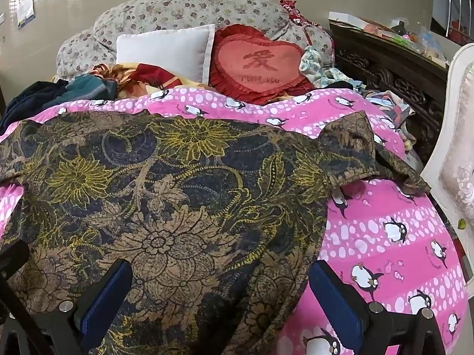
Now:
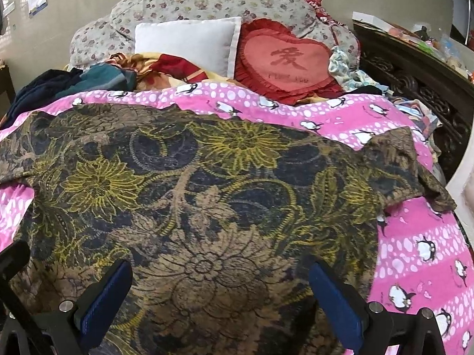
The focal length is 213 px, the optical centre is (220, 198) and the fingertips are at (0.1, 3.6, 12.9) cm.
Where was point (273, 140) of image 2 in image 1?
[223, 132]
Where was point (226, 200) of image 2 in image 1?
[179, 186]
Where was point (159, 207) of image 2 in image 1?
[124, 194]
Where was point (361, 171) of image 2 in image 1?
[312, 155]
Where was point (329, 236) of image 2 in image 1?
[272, 213]
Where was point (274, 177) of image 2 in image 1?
[222, 164]
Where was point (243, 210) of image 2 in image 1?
[194, 194]
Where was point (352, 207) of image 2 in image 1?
[302, 188]
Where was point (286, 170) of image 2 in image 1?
[234, 158]
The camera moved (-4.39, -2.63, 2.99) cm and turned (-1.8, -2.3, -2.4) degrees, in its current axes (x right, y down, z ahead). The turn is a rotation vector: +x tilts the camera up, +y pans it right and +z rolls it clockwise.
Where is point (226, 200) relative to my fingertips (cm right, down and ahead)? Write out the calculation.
In image 1: (179, 186)
Lens distortion: small
Without the rotation = (179, 186) rotated by (1.8, 2.3, 2.4) degrees = (188, 178)
Shift in x = 188 - 226 = -38 px
Pixels from centre = 188 - 220 = -32 px
Depth = (focal length · move right - pixels from centre · move ahead) / shift = (213 · (-4.39) - (-32) · 2.99) / (-38) = (-935.07 - (-95.68)) / (-38) = -839.39 / (-38) = 22.1 cm
Right of the camera = (x - centre x) · depth / focal length = (226 - 220) · 22.1 / 213 = 0.6 cm
Down from the camera = (y - centre y) · depth / focal length = (200 - 198) · 22.1 / 213 = 0.2 cm
From the fingertips = (right, down, depth) - fingertips = (0.6, 0.2, 22.1) - (0.1, 3.6, 12.9) = (0.5, -3.4, 9.2) cm
Between the fingers? no
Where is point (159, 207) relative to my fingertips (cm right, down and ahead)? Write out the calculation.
In image 1: (124, 194)
Lens distortion: too large to triangulate
Depth by eye ≈ 21.8 cm
Right of the camera ≈ -6.5 cm
Down from the camera ≈ 0.9 cm
From the fingertips = (right, down, depth) - fingertips = (-6.5, 0.9, 21.8) - (0.1, 3.6, 12.9) = (-6.6, -2.7, 8.9) cm
Between the fingers? no
